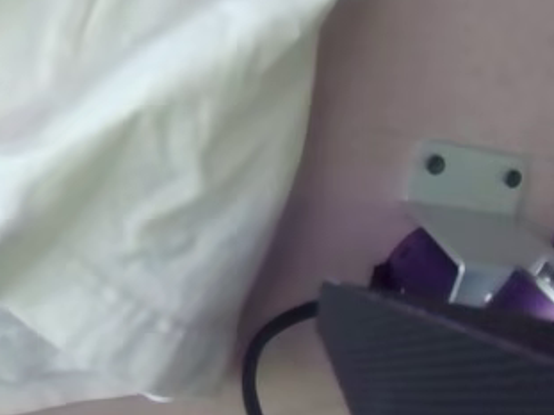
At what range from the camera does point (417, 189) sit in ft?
0.804

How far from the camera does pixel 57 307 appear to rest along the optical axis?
7.25 inches

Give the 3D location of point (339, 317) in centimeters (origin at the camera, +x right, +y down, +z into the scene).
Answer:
(1.2, 2.0, 11.1)

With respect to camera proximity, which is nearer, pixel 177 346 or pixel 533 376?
pixel 533 376

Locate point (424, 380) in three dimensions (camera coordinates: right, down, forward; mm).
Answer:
(21, 24, 83)

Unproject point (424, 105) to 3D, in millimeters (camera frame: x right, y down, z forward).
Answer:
(59, -38, 233)

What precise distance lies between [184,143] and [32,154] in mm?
44

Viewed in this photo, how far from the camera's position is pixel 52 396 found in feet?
0.811

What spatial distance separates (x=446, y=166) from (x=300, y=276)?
0.243 ft

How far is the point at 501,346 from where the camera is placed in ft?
0.215

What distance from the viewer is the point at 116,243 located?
183 millimetres

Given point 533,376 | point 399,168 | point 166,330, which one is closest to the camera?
point 533,376

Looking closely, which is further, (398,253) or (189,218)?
(398,253)

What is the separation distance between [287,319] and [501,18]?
0.491 ft

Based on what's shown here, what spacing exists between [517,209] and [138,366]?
6.75 inches

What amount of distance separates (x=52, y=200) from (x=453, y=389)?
0.127 m

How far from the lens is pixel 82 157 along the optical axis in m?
0.165

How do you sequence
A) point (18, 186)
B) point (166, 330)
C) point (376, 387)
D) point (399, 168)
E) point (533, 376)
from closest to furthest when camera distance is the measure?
point (533, 376)
point (376, 387)
point (18, 186)
point (166, 330)
point (399, 168)

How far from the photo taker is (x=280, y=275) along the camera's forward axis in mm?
249

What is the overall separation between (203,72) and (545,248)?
142 mm

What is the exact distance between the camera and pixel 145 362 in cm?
19.7

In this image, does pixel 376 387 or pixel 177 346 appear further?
pixel 177 346

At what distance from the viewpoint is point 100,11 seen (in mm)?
172
